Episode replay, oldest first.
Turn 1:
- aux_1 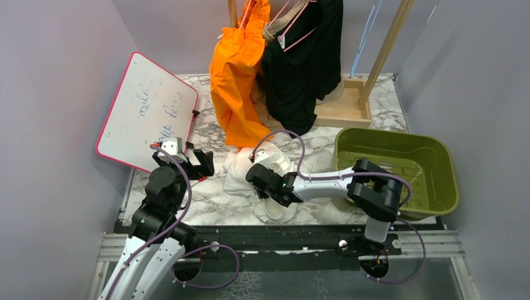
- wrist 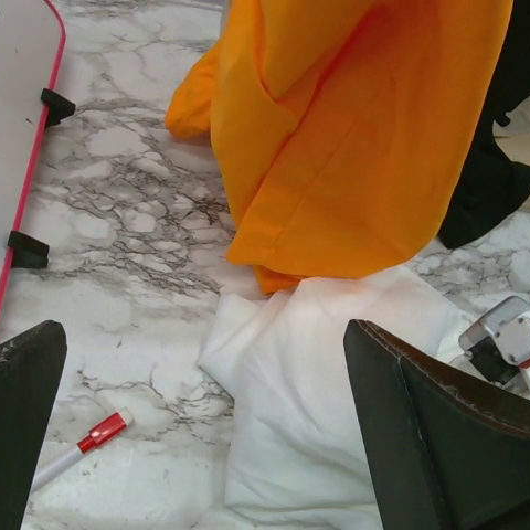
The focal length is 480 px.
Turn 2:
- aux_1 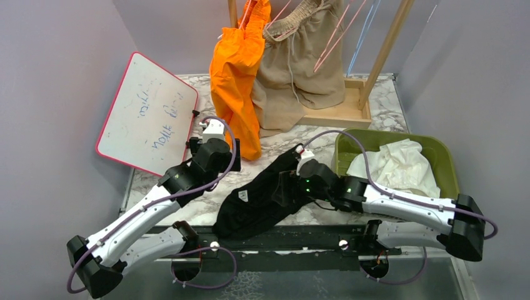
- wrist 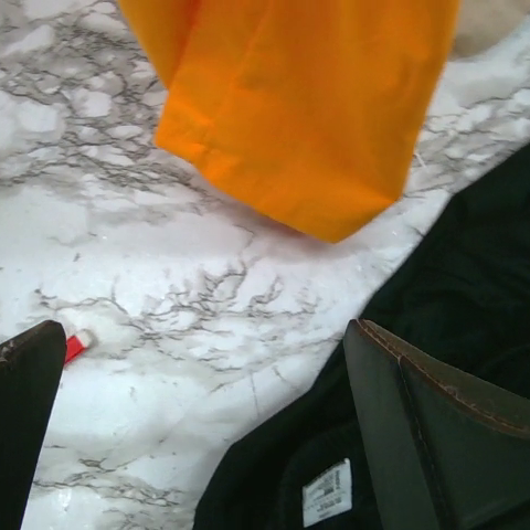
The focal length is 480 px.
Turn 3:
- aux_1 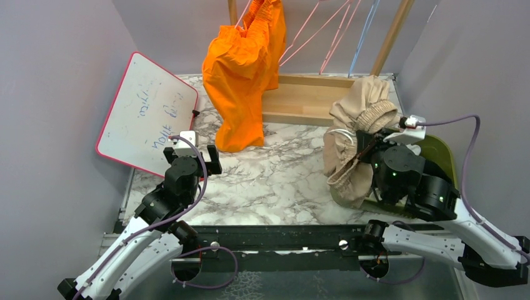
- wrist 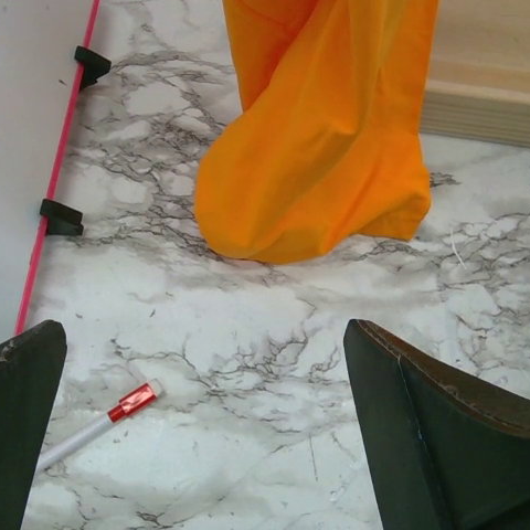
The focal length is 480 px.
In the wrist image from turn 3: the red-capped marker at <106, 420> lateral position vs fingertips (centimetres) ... left: 7.8
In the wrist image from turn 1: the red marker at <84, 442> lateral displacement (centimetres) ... left: 9.2
